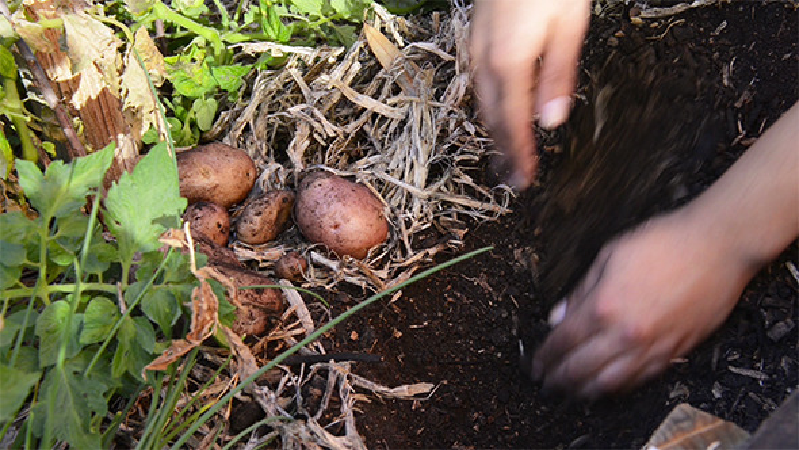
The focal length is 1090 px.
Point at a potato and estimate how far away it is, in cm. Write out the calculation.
Location: (339, 214)
Edges: (298, 189), (385, 240)
Apparent size = √((385 - 298)² + (240 - 189)²) = 101 px
Real size ≈ 7.6 cm
Distance from the camera = focal length · real size / apparent size = 1090 · 7.6 / 101 = 82.0 cm
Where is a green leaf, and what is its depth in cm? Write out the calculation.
Location: (144, 203)
Edges: (122, 259), (165, 145)
Apparent size = √((165 - 122)² + (259 - 145)²) = 122 px
Real size ≈ 7.3 cm
Distance from the camera = focal length · real size / apparent size = 1090 · 7.3 / 122 = 65.2 cm
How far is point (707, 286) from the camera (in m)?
0.637
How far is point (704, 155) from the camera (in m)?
0.775
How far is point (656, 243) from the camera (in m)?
0.642
